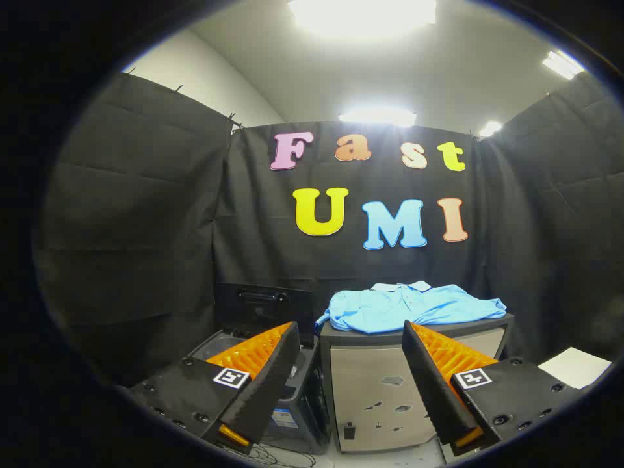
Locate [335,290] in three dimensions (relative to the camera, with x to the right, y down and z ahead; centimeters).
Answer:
(11.8, 35.5, 112.0)

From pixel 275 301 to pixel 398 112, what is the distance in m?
2.82

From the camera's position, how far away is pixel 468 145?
1059 millimetres

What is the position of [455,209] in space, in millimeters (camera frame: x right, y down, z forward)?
(802, -172, 1005)

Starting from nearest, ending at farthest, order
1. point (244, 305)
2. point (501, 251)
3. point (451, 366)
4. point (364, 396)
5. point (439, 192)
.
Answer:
point (451, 366) → point (364, 396) → point (244, 305) → point (501, 251) → point (439, 192)

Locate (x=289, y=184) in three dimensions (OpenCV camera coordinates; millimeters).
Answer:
(-144, -338, 1258)

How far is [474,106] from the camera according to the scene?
1.60m

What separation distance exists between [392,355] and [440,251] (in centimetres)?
90.2

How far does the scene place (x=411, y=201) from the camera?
108.3 cm

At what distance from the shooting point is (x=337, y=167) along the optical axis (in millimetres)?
1233

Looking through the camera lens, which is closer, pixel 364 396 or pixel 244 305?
pixel 364 396

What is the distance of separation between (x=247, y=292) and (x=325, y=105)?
2.79m

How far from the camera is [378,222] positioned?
1.12 m

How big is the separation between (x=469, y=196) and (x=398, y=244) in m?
0.57

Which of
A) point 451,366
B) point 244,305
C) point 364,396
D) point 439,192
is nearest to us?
point 451,366

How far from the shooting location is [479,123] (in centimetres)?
187.3

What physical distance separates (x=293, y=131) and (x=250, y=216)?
2.377 ft

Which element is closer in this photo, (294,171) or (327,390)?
(327,390)

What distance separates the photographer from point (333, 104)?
7.685ft

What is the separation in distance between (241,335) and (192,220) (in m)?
0.74

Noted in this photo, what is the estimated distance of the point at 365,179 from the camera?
46.66 inches

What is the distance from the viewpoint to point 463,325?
0.28 metres
